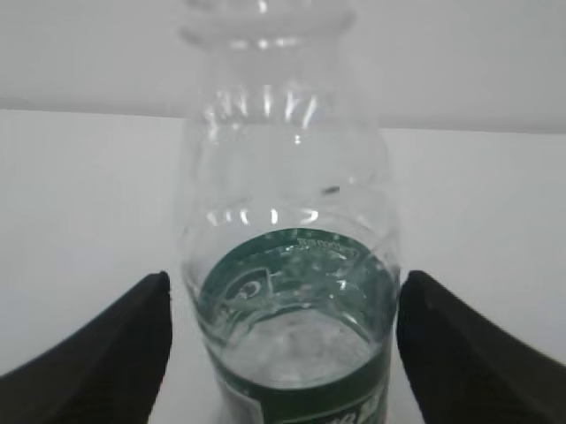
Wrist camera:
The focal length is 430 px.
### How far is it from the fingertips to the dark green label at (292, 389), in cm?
Close to 2.6 centimetres.

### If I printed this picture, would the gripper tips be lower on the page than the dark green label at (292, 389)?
No.

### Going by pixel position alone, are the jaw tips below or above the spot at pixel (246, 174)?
The jaw tips appear below the spot at pixel (246, 174) in the photo.

